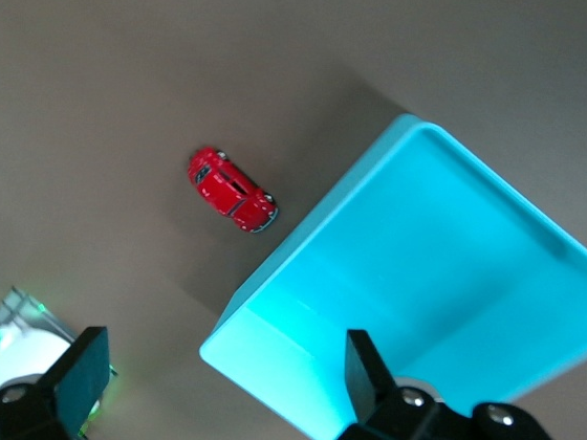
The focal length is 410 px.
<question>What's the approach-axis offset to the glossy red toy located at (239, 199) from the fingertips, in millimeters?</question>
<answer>235 millimeters</answer>
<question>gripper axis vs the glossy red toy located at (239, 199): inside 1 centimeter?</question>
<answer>no</answer>
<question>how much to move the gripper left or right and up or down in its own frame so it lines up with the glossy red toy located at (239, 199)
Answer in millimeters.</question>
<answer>4 millimeters left; 24 millimeters up</answer>
